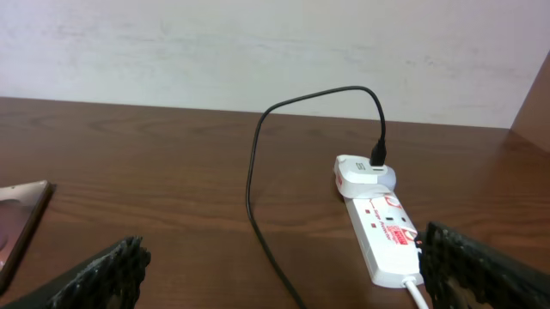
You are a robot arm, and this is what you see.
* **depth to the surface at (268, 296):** 10.0in
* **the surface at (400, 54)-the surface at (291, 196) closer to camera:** the surface at (291, 196)
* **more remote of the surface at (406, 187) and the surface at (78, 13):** the surface at (78, 13)
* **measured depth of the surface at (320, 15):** 20.5in
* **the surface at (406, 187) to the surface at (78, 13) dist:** 25.8in
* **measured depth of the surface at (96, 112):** 22.2in
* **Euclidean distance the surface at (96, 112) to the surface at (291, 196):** 17.7in
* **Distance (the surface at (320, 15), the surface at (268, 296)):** 19.0in
